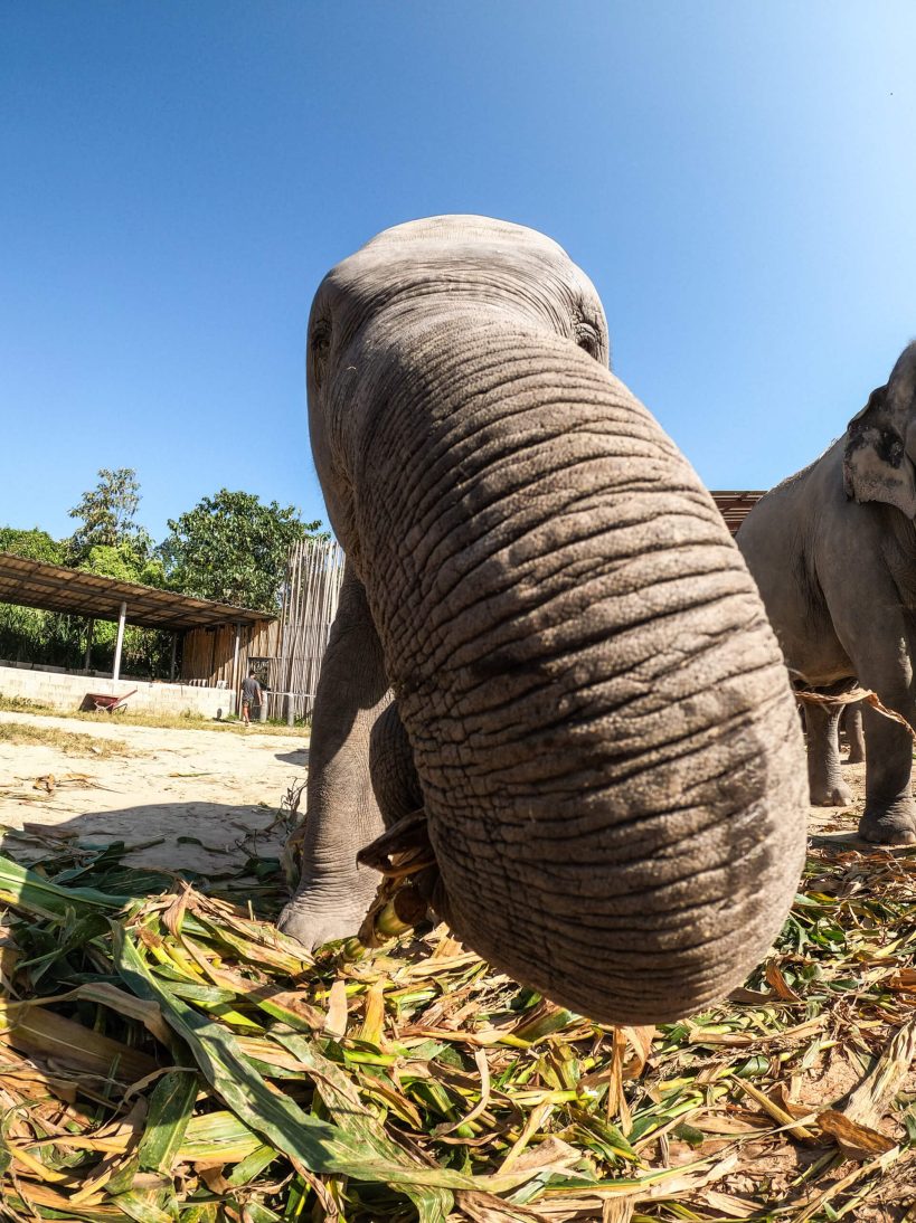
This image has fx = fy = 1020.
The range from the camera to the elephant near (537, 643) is 7.0 ft.
